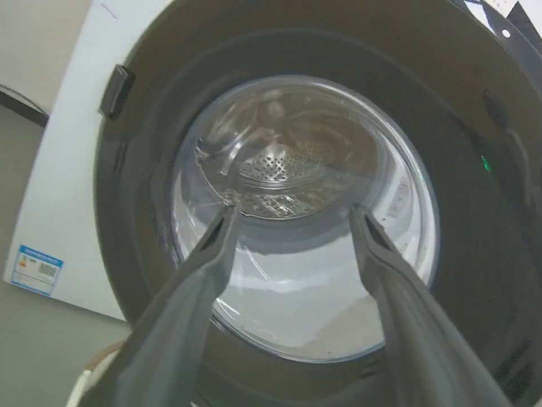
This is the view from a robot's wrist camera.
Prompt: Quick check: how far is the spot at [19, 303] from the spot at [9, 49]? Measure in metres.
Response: 0.71

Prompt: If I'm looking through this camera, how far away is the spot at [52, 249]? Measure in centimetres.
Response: 48

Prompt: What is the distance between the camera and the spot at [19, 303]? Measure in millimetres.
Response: 538

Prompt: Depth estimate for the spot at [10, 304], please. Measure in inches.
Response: 21

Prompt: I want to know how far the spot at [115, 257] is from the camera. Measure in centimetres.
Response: 38

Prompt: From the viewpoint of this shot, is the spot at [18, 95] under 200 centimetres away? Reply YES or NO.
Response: YES

